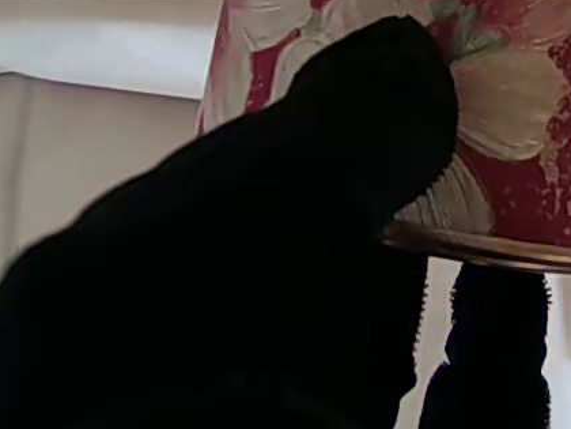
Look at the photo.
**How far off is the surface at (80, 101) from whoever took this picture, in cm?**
66.4

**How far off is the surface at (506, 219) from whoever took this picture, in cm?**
12.4

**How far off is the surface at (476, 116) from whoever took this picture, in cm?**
12.4

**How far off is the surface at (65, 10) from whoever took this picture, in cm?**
58.2

